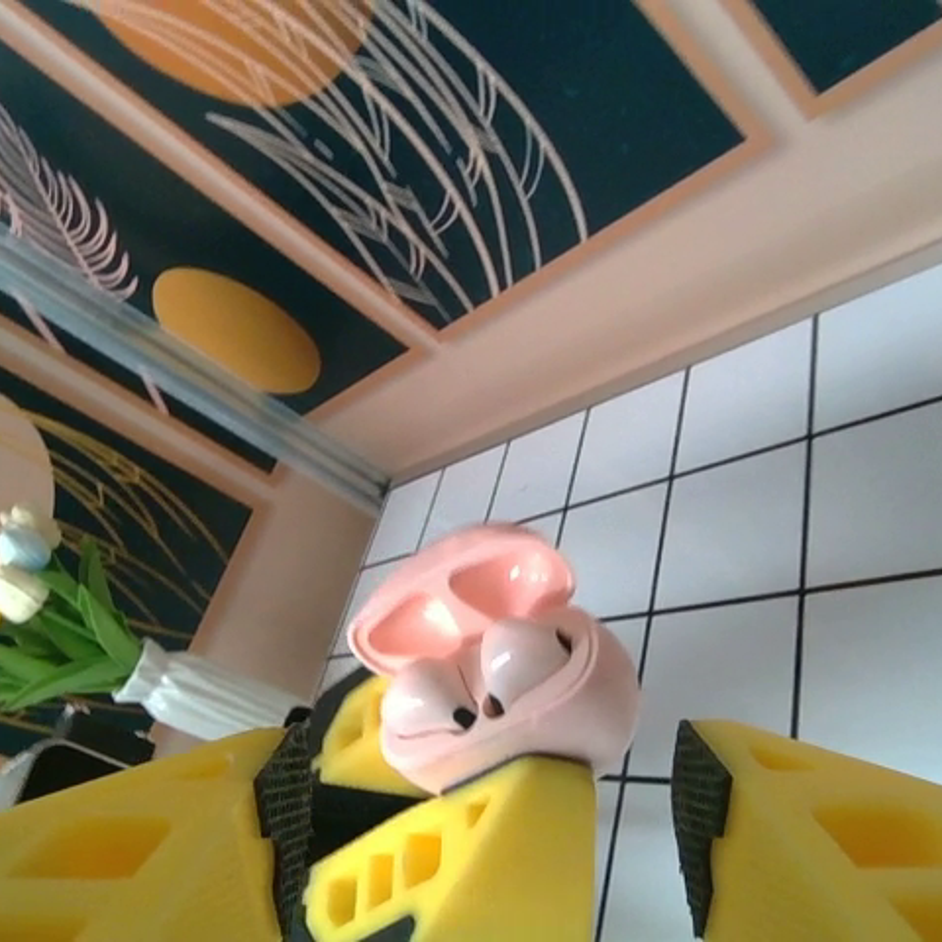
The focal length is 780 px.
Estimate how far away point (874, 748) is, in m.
0.337
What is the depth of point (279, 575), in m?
0.840
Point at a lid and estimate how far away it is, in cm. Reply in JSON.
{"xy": [487, 574], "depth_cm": 14.5}
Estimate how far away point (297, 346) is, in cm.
76.2
